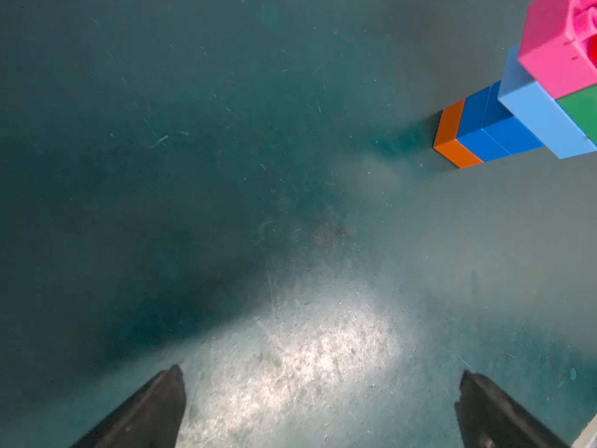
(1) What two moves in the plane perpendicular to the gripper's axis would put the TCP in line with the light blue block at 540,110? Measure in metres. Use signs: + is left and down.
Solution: -0.11, -0.07
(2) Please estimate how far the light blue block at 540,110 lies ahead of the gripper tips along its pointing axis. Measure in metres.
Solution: 0.09
